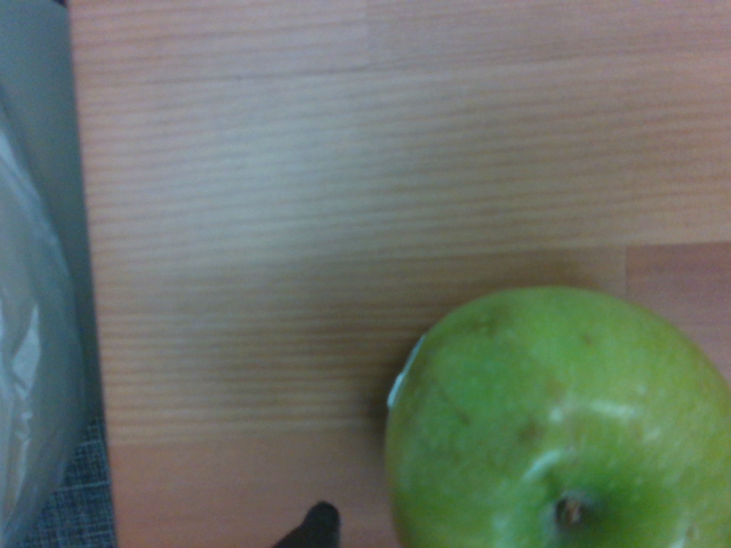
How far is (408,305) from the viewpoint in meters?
0.184

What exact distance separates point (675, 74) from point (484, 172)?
52mm

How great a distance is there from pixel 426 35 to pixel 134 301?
10.3 cm

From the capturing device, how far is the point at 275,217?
7.15 inches

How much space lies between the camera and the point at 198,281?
0.184m

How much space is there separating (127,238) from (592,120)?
4.87 inches

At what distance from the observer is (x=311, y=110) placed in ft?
0.582

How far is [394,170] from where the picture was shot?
17.6 cm

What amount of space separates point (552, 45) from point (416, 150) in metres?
0.041

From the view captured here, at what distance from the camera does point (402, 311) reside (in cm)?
18.5

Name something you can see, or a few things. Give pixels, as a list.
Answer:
- apple (559,422)

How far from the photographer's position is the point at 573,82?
172 mm

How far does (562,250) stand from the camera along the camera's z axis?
181 mm

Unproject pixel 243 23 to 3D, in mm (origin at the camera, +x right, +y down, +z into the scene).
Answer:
(-31, -62, 177)

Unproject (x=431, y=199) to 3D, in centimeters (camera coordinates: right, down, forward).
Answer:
(1.6, -1.8, 17.8)
